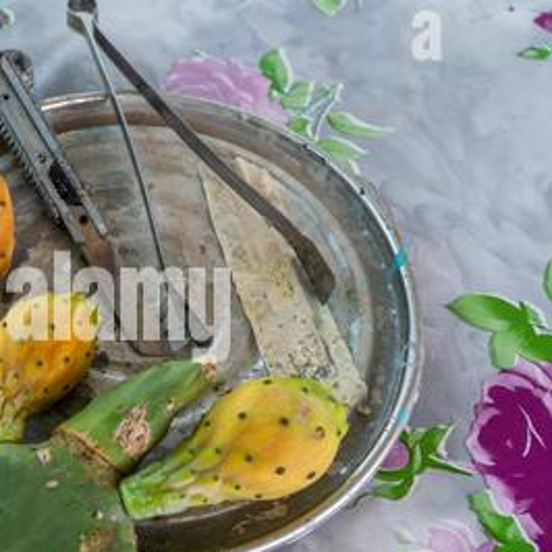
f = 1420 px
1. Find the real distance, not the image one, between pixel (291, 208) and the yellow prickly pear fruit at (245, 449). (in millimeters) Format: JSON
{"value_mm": 184}
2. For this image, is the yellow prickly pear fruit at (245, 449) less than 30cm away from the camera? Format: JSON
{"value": false}
